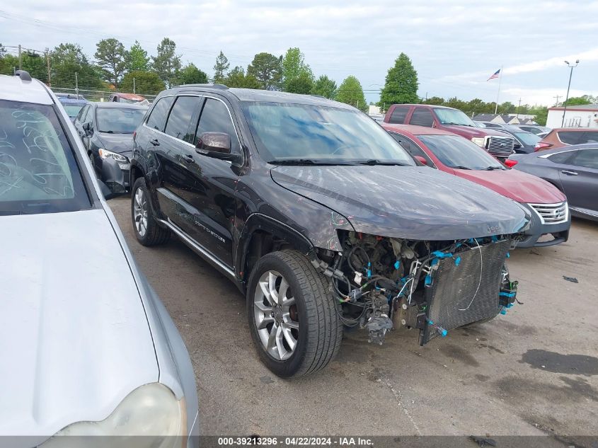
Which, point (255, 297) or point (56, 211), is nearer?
point (56, 211)

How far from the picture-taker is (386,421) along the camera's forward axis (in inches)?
111

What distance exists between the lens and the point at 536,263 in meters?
6.30

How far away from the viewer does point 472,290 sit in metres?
3.27

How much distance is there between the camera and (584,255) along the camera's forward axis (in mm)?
6832

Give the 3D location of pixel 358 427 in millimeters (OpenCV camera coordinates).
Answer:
(349, 1192, 2752)

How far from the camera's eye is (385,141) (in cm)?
444

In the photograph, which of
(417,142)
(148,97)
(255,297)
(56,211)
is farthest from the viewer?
(148,97)

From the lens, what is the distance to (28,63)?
4959 centimetres

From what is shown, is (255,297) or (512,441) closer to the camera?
(512,441)

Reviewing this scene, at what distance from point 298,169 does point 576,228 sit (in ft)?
23.7

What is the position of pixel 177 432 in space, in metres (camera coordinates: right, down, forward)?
(-0.39, 0.67, 1.50)

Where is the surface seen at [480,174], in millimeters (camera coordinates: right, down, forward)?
(2549, -694, 6574)

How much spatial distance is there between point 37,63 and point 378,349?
191 ft

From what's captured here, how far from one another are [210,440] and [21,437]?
1.44 m

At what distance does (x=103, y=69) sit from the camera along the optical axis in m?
78.5

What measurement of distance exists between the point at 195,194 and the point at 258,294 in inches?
52.2

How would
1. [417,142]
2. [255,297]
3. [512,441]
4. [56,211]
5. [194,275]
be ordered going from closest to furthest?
[56,211], [512,441], [255,297], [194,275], [417,142]

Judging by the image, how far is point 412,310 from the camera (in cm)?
295

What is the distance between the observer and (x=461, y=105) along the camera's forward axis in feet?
234

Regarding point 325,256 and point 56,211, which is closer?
point 56,211

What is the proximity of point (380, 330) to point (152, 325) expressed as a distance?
158 cm

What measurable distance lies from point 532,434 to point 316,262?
165cm
